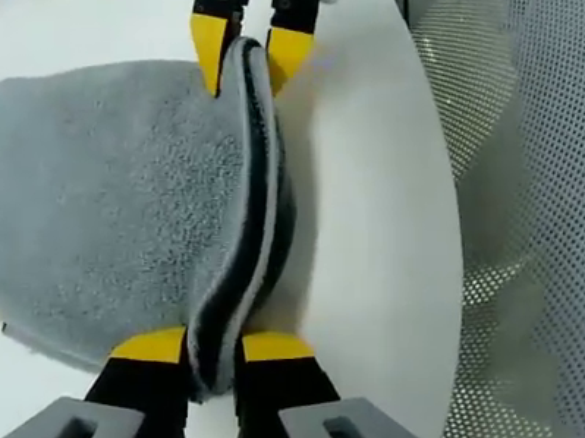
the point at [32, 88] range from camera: 156 mm
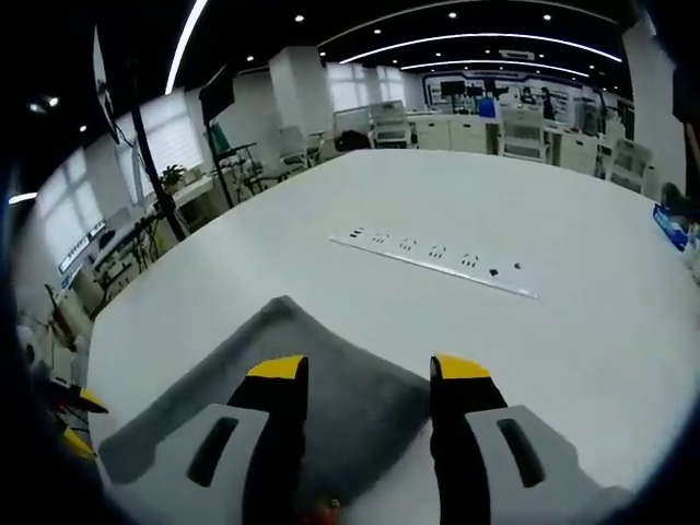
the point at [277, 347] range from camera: 196 mm
